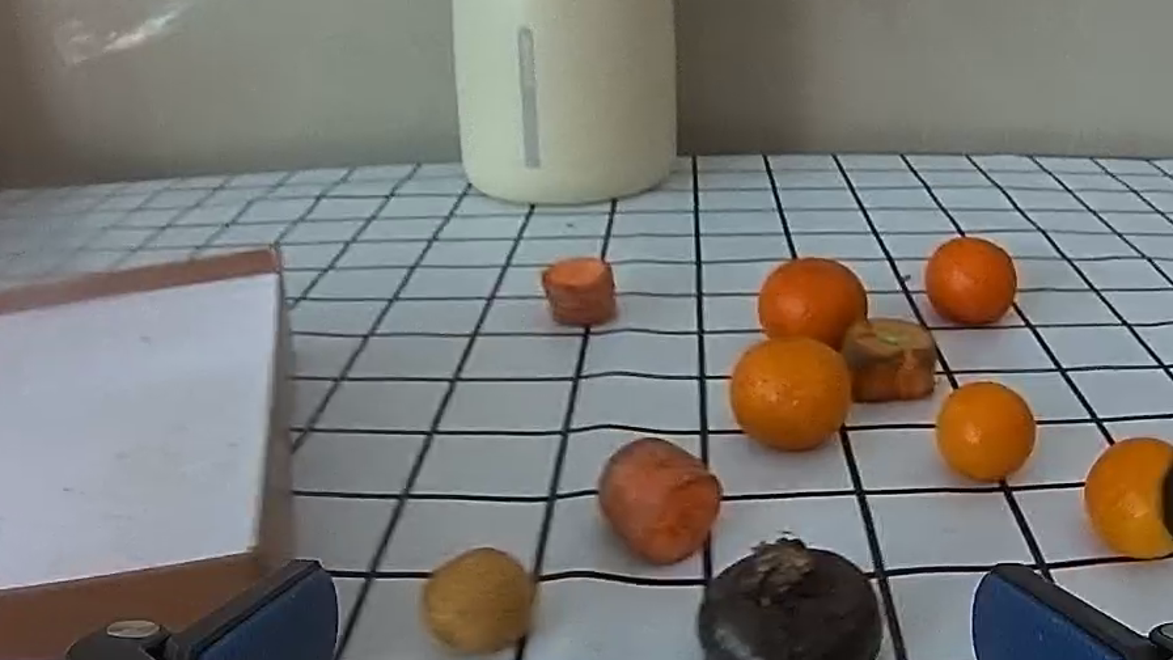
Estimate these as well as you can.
If y increases upward from the bottom of the image, is the y of the dark shrivelled fruit at (788, 620) minus the y of the carrot stub negative or positive?
Options: negative | positive
negative

Seen from the reverse side of a transparent slide of this photo, which side of the small yellowish fruit at (479, 599) is the carrot stub on: left or right?
Options: right | left
left

If the photo were cut along a vertical line running between the small yellowish fruit at (479, 599) and the carrot stub, which piece would hold the carrot stub, the right or left one?
Options: left | right
right

